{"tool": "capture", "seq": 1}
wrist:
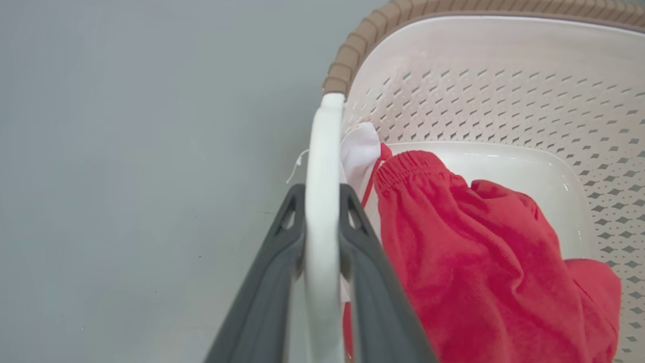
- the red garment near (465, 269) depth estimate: 13.5 centimetres.
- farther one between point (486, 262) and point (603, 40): Point (603, 40).
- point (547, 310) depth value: 13.1 centimetres.
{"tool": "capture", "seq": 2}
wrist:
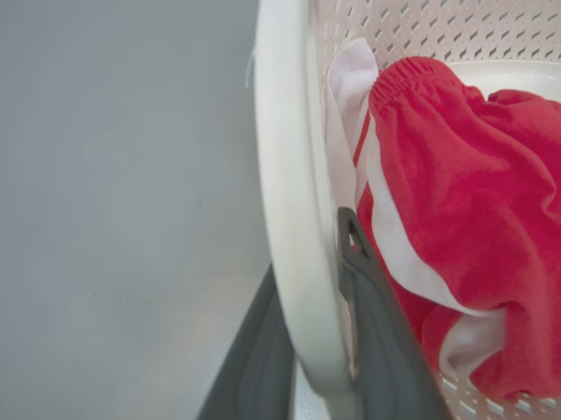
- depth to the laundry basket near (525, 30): 16.6 centimetres.
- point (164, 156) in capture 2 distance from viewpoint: 21.6 centimetres.
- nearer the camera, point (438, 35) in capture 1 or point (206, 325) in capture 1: Point (438, 35) in capture 1.
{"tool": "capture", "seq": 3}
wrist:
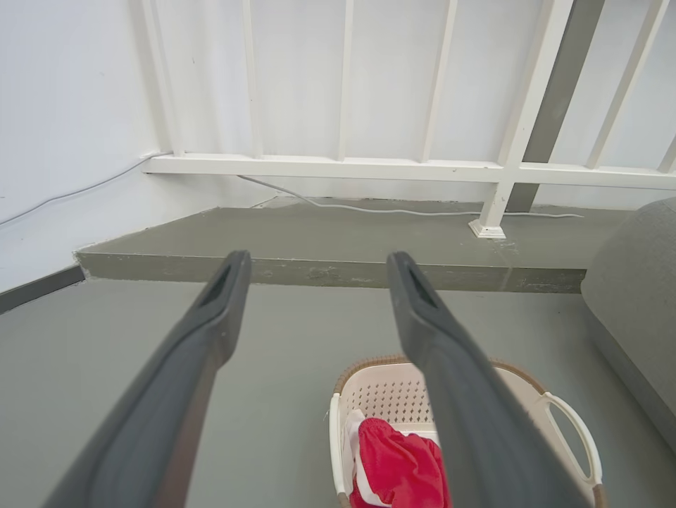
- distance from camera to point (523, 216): 100.9 centimetres.
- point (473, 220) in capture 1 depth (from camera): 14.0 centimetres.
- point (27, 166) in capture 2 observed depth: 22.1 centimetres.
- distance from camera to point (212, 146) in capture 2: 21.5 centimetres.
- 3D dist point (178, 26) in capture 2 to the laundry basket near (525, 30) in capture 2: 24.8 centimetres.
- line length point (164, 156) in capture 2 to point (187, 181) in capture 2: 2.5 centimetres.
